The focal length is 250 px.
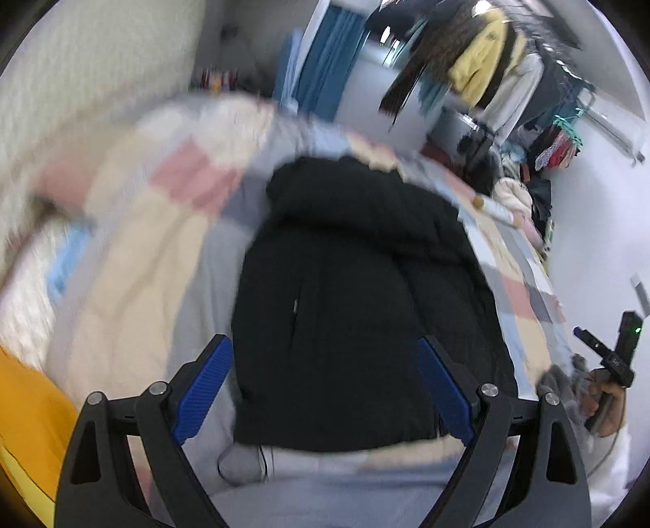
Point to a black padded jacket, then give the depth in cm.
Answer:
(358, 293), 39.3 cm

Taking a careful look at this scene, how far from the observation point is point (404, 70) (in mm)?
1089

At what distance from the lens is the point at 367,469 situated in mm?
248

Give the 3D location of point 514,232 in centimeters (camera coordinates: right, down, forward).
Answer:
(98.8, -17.0, 102.4)

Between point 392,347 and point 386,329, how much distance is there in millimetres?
30

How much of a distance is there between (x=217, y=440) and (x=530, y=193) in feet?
7.98

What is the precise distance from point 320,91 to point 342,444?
86.79 inches

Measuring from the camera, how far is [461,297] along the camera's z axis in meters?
0.50

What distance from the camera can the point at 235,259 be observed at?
390 mm

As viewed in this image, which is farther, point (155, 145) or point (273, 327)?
point (155, 145)

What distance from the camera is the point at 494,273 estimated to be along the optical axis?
0.68m

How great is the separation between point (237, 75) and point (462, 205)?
4.099ft

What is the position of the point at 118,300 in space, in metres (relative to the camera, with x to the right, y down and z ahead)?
(-0.288, 0.050, 0.259)

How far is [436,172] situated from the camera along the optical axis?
985mm

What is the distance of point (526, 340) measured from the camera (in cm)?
55.8

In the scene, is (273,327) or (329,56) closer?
(273,327)

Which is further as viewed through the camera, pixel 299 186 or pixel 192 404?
pixel 299 186

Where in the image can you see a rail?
(538, 41)

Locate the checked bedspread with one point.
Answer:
[154,252]

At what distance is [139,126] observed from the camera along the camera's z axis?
16.01 inches
